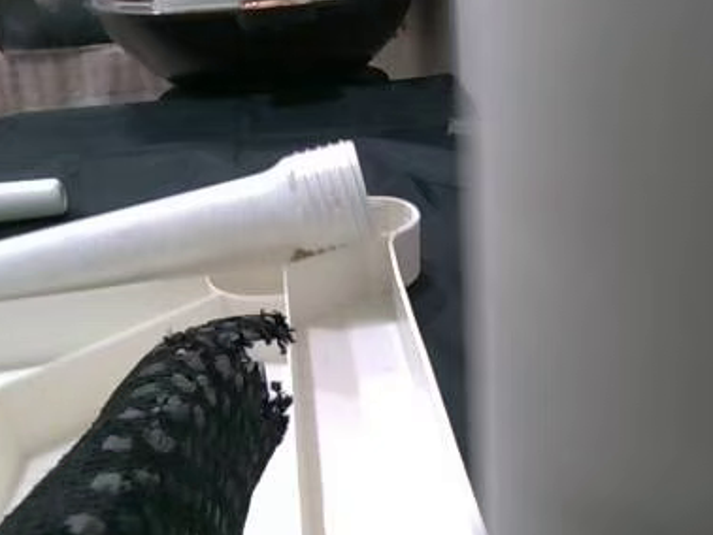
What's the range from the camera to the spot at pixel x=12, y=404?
Around 30 cm.
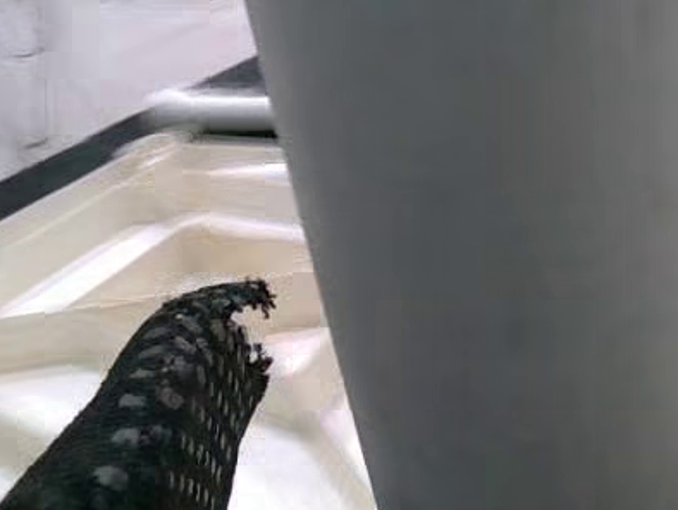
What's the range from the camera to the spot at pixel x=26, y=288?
Around 42 cm.
